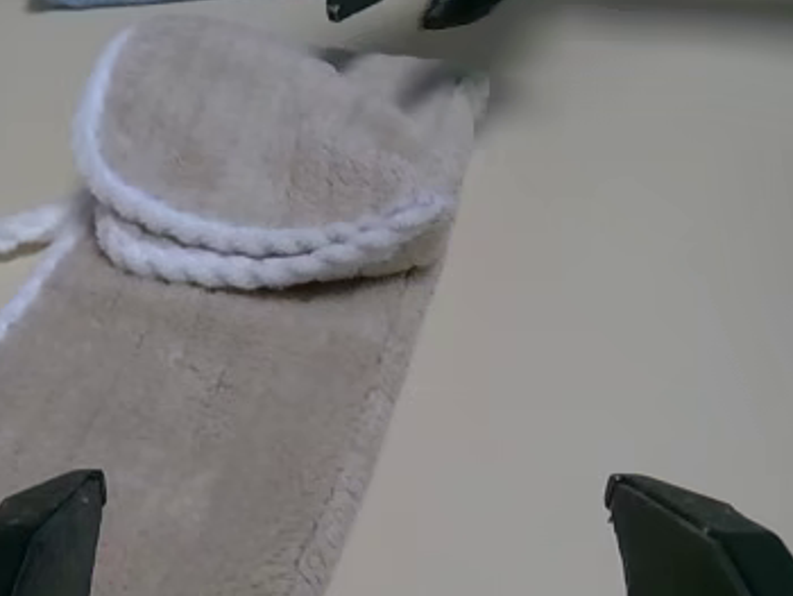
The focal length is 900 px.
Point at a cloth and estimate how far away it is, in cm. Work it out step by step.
Pixel: (243, 164)
Endpoints: (76, 128), (454, 202)
Apparent size = √((454 - 76)² + (202 - 128)²) = 385 px
Real size ≈ 12.4 cm
Distance from the camera = focal length × real size / apparent size = 900 × 12.4 / 385 = 29.0 cm
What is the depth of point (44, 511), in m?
0.10
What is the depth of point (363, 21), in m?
0.42
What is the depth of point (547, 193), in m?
0.30
